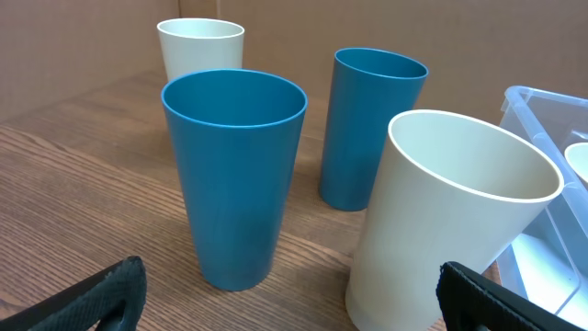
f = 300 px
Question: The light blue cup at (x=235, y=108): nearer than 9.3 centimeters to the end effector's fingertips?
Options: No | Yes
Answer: No

